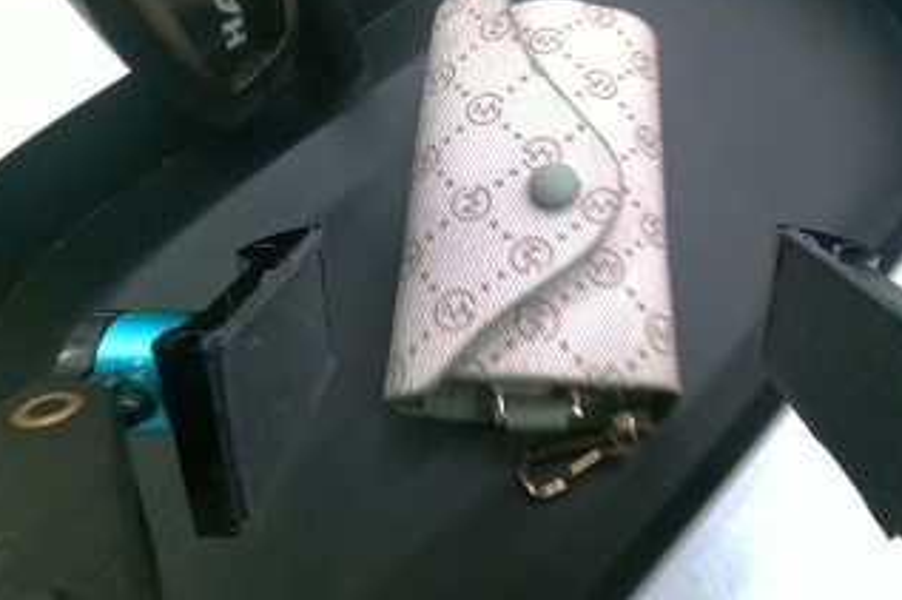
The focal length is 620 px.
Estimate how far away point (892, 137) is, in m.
0.175
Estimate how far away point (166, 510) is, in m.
0.129
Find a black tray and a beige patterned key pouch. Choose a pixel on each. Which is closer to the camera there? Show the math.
Black tray: at (826, 18), depth: about 19.2 cm
Beige patterned key pouch: at (530, 331), depth: about 12.2 cm
Comparison: 12.2 < 19.2
Closer: beige patterned key pouch
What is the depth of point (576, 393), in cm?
12.5
